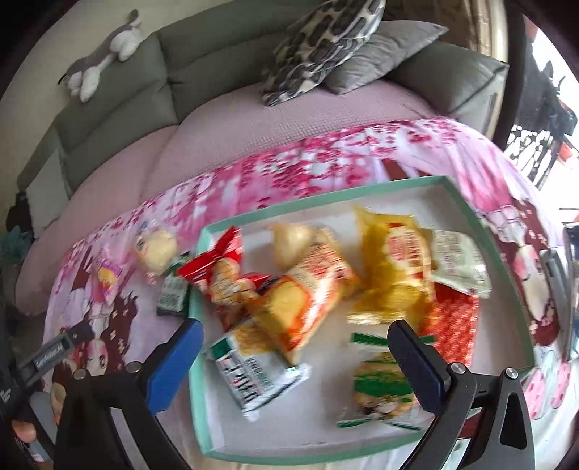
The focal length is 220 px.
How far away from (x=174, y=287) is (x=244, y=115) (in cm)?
39.6

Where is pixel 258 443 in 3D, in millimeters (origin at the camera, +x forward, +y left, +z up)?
(131, 28, -153)

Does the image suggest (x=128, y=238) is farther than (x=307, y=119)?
No

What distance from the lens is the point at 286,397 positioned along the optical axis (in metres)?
0.150

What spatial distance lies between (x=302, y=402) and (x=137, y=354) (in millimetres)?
193

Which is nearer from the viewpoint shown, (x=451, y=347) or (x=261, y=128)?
(x=451, y=347)

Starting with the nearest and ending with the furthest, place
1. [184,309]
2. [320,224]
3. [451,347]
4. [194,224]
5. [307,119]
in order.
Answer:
[451,347] → [184,309] → [320,224] → [194,224] → [307,119]

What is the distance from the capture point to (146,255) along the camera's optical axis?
0.212 meters

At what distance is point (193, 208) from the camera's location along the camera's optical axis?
11.53 inches

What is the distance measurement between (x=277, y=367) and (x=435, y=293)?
0.443 feet

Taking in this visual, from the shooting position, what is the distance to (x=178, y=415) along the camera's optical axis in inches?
5.97

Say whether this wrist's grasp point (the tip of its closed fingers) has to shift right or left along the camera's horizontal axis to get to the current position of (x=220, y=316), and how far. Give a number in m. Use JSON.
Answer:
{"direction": "left", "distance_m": 0.065}

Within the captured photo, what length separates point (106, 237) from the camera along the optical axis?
322 millimetres

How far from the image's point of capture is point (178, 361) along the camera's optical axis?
0.077 metres

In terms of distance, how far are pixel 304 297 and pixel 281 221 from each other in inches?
4.33

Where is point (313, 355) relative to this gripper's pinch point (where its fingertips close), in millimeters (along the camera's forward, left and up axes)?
(35, -14, -43)

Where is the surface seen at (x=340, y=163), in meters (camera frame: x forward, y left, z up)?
(0.277, -0.063, 0.124)

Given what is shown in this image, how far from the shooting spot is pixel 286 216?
0.750 ft

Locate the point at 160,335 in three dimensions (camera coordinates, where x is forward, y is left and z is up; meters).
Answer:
(0.200, 0.145, -0.087)

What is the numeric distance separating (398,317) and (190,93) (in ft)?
3.107

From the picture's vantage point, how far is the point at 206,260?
18.2 cm

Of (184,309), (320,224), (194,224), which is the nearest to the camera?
(184,309)

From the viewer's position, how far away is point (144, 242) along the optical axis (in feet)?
0.705

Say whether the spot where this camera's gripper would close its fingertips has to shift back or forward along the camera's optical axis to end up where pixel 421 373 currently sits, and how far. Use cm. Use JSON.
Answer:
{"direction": "back", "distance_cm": 6.1}

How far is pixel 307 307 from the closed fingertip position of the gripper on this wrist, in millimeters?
16

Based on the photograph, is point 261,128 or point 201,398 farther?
point 261,128

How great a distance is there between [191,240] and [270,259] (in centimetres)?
11.5
